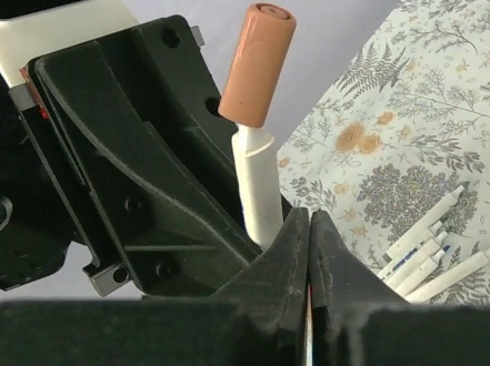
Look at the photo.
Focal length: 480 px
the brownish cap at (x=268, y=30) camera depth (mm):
113
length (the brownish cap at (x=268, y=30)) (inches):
1.2
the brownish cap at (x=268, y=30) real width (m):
0.012
